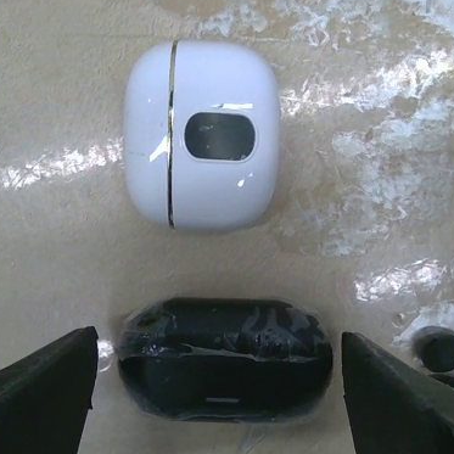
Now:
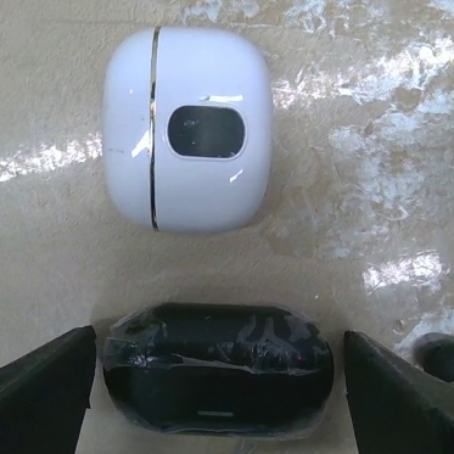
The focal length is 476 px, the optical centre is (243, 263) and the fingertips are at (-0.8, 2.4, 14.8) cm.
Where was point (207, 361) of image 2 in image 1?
[214, 350]
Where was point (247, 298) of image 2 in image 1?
[253, 293]
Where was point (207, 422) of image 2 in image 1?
[215, 409]
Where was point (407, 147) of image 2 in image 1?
[405, 152]
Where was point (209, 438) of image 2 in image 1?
[219, 425]
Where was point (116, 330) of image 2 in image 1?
[129, 323]
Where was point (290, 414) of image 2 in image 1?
[292, 399]
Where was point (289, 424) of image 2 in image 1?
[291, 409]
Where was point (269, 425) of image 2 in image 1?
[273, 410]
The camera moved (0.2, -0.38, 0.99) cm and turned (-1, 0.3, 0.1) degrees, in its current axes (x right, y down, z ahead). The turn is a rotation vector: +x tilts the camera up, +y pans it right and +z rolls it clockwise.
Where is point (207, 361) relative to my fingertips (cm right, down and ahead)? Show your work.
Match in image 1: (214, 350)
Lens distortion: small
With the camera's turn undone = (214, 350) rotated by (1, -0.3, -0.1) degrees = (212, 342)
Shift in y = 342 - 361 = -19 px
Pixels from centre = 342 - 263 = 79 px
Depth = (focal length × move down - pixels from centre × move ahead) / shift = (476 × (-0.38) - 79 × 0.99) / (-19) = (-180.88 - 78.21) / (-19) = -259.09 / (-19) = 13.6 cm
Right of the camera = (x - centre x) × depth / focal length = (207 - 243) × 13.6 / 476 = -1.0 cm
Down from the camera = (y - centre y) × depth / focal length = (361 - 263) × 13.6 / 476 = 2.8 cm
Offset = (right, down, depth) - fingertips = (-1.0, 2.8, 13.6) - (-0.8, 2.4, 14.8) = (-0.2, 0.4, -1.2) cm
Would closing now pinch that exact spot? yes
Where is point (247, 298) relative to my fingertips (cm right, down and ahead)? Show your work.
Match in image 1: (253, 293)
Lens distortion: small
With the camera's turn undone = (253, 293) rotated by (1, -0.3, -0.1) degrees = (251, 285)
Shift in y = 285 - 298 = -13 px
Pixels from centre = 285 - 263 = 22 px
Depth = (focal length × move down - pixels from centre × move ahead) / shift = (476 × (-0.38) - 22 × 0.99) / (-13) = (-180.88 - 21.78) / (-13) = -202.66 / (-13) = 15.6 cm
Right of the camera = (x - centre x) × depth / focal length = (247 - 243) × 15.6 / 476 = 0.1 cm
Down from the camera = (y - centre y) × depth / focal length = (298 - 263) × 15.6 / 476 = 1.1 cm
Offset = (right, down, depth) - fingertips = (0.1, 1.1, 15.6) - (-0.8, 2.4, 14.8) = (0.9, -1.3, 0.8) cm
Would closing now pinch that exact spot? maybe
